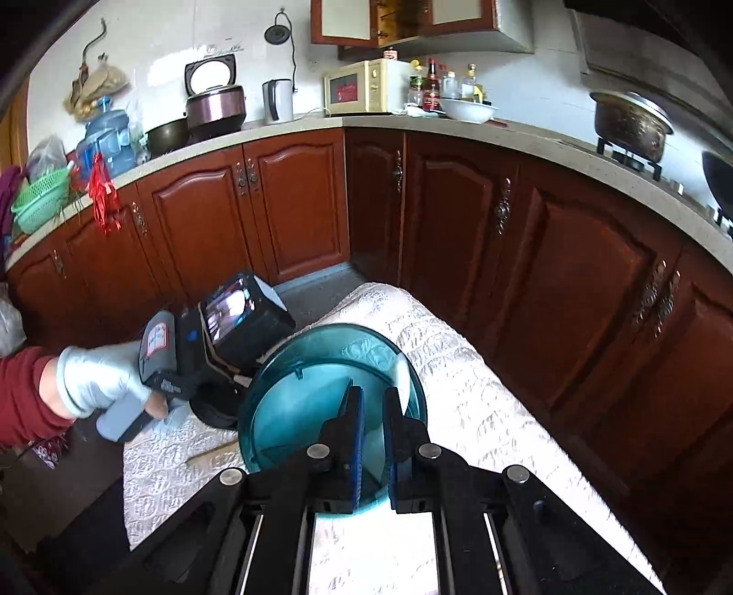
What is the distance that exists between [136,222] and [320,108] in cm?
117.0

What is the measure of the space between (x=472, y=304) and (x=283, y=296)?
0.892 metres

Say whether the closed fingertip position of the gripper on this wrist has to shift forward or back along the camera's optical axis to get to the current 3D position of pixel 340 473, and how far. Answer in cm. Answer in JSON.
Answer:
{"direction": "back", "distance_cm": 5.6}

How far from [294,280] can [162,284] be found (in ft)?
2.064

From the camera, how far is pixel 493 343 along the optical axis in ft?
2.638

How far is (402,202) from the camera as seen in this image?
893 mm

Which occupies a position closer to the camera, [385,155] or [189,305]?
[385,155]

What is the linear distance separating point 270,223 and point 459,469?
1.185 metres

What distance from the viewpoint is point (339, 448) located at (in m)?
0.084

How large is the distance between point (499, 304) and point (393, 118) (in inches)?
26.03

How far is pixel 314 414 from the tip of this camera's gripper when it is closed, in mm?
70

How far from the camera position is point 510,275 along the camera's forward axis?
65.8 cm

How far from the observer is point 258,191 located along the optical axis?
0.953 m

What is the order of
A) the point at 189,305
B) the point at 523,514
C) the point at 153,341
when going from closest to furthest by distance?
the point at 523,514 < the point at 153,341 < the point at 189,305

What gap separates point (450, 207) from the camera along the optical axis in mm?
734

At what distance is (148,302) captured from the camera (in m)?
0.927

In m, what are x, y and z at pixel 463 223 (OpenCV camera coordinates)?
(0.261, -0.284, 0.719)

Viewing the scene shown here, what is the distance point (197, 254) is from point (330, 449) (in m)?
1.157

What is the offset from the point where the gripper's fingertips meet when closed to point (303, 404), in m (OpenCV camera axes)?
(-0.047, 0.018, 0.055)

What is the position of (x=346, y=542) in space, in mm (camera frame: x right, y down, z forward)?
(-21, 194, 197)

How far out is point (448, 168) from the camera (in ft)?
2.199

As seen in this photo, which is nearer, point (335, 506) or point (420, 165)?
point (335, 506)

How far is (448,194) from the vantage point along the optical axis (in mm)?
719

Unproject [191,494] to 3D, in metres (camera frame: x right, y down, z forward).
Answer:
(-0.187, 0.177, 0.214)

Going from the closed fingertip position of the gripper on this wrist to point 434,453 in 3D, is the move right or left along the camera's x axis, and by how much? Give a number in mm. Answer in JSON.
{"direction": "right", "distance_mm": 18}

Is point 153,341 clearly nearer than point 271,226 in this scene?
Yes

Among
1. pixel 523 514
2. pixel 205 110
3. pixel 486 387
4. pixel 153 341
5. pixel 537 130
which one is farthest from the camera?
pixel 537 130
